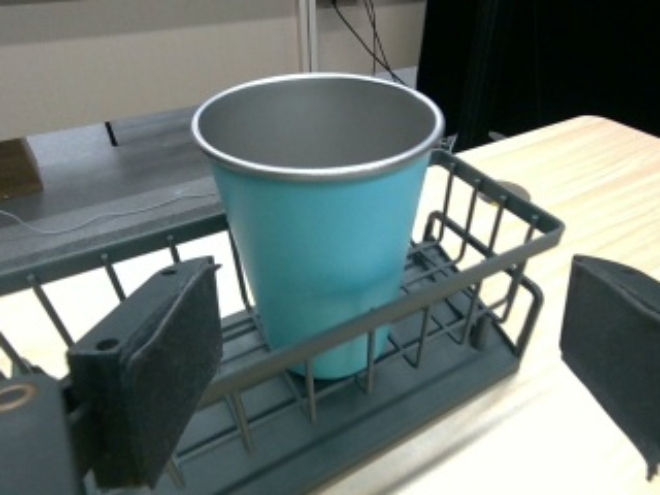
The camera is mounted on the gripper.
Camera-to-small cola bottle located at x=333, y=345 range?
I can't tell, because I don't see any small cola bottle.

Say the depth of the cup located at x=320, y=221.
13.5 cm

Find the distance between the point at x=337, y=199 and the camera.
13.0 cm

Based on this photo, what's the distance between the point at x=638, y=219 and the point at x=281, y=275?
36.5 cm

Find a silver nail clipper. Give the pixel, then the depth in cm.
This image doesn't seem to have a silver nail clipper in it.

